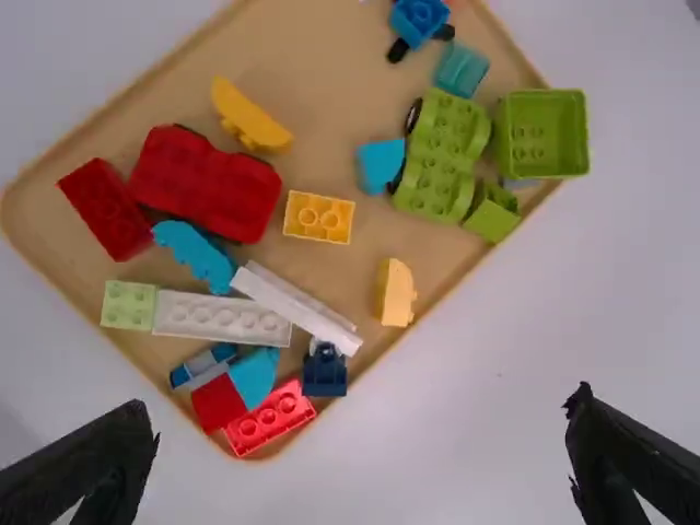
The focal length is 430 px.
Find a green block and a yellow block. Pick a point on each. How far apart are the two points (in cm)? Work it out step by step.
Green block: pixel (129, 301), depth ≈ 28.8 cm
Yellow block: pixel (246, 120), depth ≈ 28.6 cm
Offset across the image ≈ 14.6 cm
Depth offset = 28.8 - 28.6 = 0.2 cm
Straight-line distance = sqrt(offset across the image^2 + depth offset^2) = sqrt(14.6^2 + 0.2^2) = 14.6 cm
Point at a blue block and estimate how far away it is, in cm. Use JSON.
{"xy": [413, 19], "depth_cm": 31.2}
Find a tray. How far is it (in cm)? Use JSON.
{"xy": [307, 59], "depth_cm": 32.3}
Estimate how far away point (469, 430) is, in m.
0.354
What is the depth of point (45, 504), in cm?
6.4
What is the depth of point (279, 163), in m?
0.321
